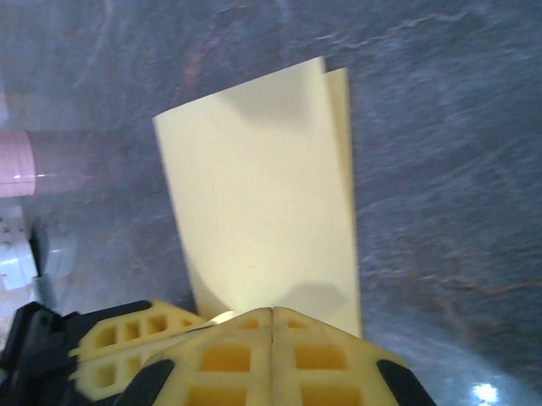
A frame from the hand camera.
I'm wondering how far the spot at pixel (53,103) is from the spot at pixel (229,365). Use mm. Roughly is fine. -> 369 mm
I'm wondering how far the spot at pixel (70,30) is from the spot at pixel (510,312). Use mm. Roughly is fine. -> 347 mm
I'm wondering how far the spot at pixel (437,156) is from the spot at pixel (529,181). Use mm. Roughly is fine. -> 21 mm
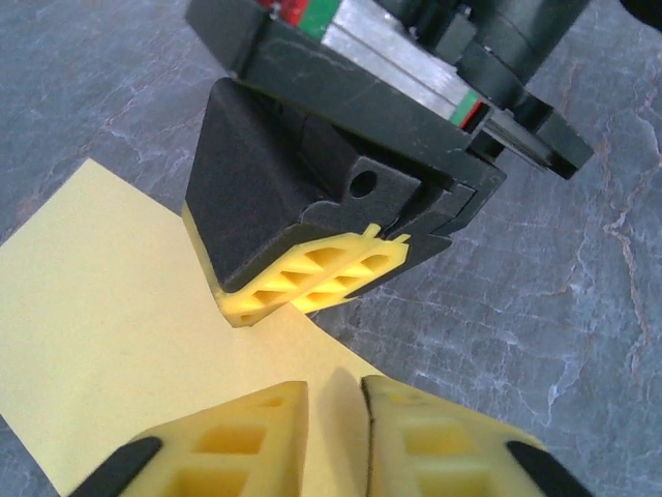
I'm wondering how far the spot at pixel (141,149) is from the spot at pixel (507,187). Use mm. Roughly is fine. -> 191 mm
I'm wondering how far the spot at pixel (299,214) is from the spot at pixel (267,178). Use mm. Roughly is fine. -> 14 mm
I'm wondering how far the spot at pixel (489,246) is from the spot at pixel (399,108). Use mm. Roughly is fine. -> 126 mm
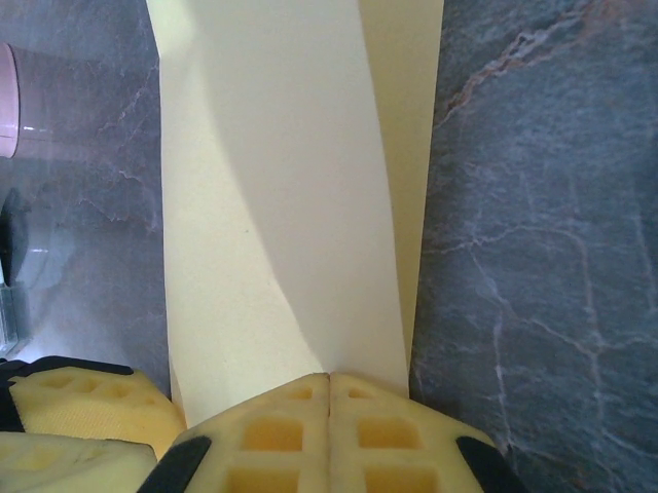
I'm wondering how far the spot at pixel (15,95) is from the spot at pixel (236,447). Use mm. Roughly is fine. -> 362 mm
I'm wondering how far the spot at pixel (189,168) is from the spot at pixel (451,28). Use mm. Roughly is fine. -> 90 mm
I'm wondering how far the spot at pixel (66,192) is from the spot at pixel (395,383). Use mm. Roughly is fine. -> 239 mm
